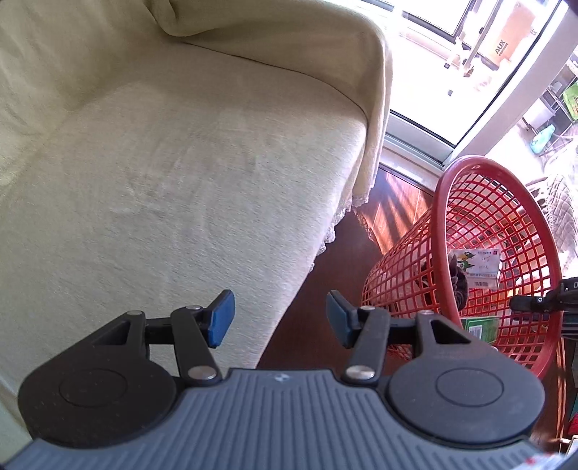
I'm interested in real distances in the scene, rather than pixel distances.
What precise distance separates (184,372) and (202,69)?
55.5cm

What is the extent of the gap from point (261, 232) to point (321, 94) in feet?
0.994

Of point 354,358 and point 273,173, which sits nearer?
point 354,358

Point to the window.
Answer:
[452,54]

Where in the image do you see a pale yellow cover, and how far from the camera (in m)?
[173,174], 0.358 m

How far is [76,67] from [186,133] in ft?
0.985

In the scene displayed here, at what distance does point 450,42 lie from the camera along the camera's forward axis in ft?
4.378

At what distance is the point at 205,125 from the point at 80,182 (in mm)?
220

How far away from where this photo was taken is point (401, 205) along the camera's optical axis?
824 mm

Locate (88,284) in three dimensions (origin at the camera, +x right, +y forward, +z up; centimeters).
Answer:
(-24.4, 28.5, -6.4)

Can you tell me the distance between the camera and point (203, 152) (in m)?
0.378

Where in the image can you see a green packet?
(482, 327)

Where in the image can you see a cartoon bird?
(477, 268)

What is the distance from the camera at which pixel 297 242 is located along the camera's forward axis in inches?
14.35

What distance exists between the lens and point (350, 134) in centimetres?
45.3

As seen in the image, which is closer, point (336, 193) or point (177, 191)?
point (177, 191)

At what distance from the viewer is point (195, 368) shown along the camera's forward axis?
6.3 centimetres

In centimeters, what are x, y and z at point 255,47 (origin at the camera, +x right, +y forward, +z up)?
(-5.0, 46.5, 37.7)

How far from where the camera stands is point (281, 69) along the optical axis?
48.6 cm

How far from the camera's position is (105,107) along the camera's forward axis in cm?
39.8

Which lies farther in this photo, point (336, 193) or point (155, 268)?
point (336, 193)
